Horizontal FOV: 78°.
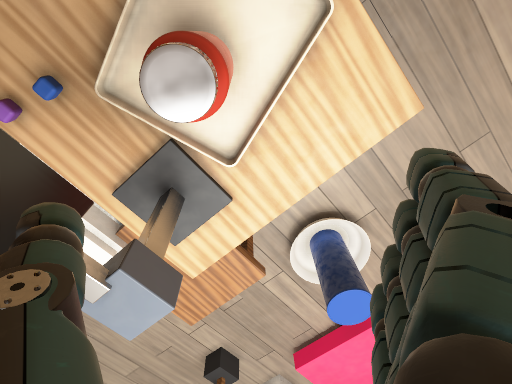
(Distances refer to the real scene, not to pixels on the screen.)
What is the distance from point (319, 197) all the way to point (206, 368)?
1214 millimetres

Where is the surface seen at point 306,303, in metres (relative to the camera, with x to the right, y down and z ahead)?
(0.279, 0.616, 1.748)

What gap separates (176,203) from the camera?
488 millimetres

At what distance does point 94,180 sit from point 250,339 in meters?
1.631

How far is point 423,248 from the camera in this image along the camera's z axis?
0.124 metres

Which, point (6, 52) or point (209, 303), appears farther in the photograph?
point (209, 303)

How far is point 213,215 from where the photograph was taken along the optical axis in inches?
21.16

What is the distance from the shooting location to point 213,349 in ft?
6.208

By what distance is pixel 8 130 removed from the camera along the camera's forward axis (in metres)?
0.474

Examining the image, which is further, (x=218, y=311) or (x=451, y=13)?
(x=218, y=311)

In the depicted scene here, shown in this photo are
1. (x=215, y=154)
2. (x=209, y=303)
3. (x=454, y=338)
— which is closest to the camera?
(x=454, y=338)

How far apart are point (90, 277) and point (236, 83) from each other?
0.310m

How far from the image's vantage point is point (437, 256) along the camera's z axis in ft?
0.231

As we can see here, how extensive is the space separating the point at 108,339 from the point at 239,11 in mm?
1965

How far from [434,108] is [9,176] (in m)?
1.429

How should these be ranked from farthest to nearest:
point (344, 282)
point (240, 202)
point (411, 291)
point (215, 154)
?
point (344, 282) > point (240, 202) > point (215, 154) > point (411, 291)

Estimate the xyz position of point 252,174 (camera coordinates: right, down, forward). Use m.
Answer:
(-0.006, -0.029, 0.519)

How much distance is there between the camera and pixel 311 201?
1.460 m

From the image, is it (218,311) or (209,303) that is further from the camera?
(218,311)

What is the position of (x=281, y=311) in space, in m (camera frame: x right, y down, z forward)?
(0.143, 0.668, 1.769)

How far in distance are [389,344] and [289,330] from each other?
1861mm

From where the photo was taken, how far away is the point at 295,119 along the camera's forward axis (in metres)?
0.480

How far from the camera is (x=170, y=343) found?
1857mm
